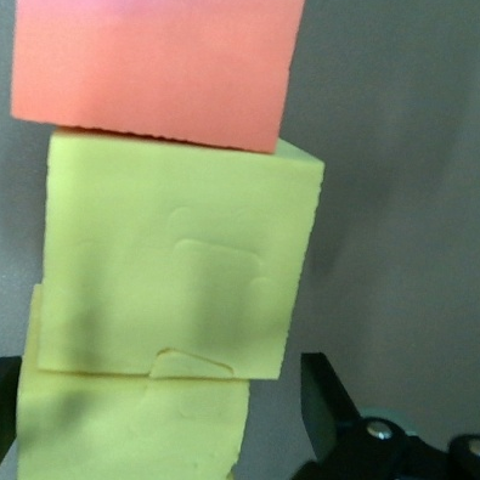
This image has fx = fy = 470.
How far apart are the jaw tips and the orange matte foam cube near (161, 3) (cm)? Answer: The orange matte foam cube near (161, 3) is 12 cm away.
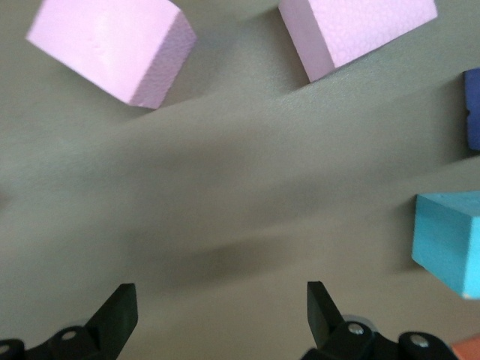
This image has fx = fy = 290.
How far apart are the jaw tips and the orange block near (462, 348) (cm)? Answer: The orange block near (462, 348) is 25 cm away.
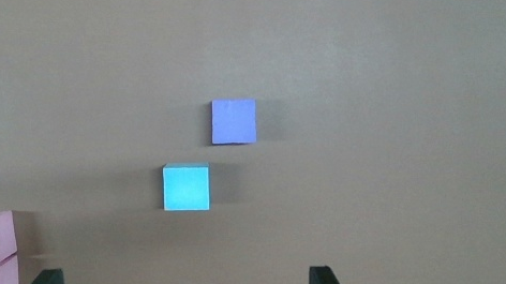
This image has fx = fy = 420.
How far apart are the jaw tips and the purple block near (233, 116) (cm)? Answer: The purple block near (233, 116) is 40 cm away.
